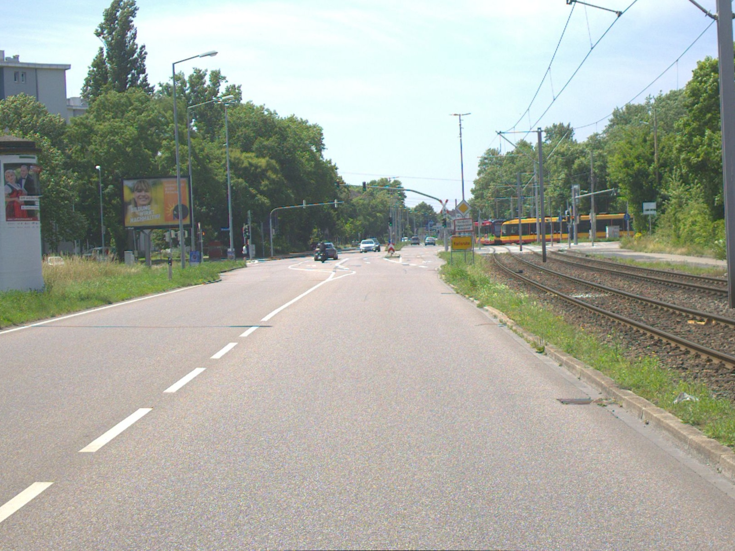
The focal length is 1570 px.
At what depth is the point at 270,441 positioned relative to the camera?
1186 cm

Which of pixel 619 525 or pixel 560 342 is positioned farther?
pixel 560 342

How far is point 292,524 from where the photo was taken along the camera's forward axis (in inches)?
334

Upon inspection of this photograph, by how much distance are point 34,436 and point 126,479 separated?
2.37 metres

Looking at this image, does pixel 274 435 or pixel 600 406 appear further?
pixel 600 406

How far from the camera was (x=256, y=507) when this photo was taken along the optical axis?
29.8 feet

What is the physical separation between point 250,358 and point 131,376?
100.0 inches

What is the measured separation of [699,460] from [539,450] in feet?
3.88

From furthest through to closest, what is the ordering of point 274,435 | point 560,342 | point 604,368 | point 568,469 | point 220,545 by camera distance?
point 560,342 > point 604,368 > point 274,435 > point 568,469 > point 220,545

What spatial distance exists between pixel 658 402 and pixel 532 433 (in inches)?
74.1

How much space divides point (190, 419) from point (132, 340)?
10.2 metres

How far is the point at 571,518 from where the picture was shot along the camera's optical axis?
28.5ft

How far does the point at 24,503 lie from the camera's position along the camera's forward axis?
9.15 meters

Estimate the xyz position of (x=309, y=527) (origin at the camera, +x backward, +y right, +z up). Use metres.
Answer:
(-8.40, -0.31, -1.33)

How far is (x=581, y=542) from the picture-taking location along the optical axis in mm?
7959

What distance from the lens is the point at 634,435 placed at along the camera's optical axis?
12572 mm

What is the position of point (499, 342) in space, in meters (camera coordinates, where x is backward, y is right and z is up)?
(-22.79, 1.91, -0.97)

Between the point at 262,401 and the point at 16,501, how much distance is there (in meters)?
5.80

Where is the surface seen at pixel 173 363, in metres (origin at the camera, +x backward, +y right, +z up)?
(-18.80, -2.31, -1.05)

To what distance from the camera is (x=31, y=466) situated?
35.1ft

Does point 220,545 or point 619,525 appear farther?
point 619,525

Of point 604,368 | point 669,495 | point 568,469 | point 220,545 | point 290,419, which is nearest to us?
point 220,545

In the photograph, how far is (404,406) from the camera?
14.6m
